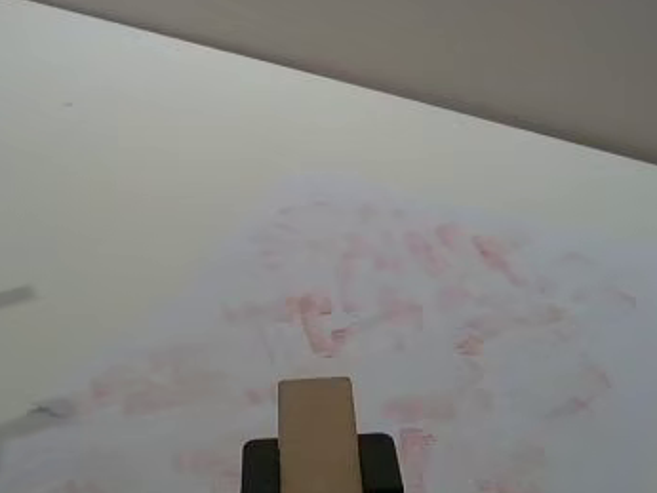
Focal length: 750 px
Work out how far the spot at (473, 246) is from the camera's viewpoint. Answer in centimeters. 36.7
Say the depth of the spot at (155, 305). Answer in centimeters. 32.9
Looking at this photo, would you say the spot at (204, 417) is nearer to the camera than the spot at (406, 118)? yep
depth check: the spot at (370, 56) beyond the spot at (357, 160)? yep
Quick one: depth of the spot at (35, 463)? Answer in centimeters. 25.5
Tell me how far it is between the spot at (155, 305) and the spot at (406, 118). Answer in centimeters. 22.3
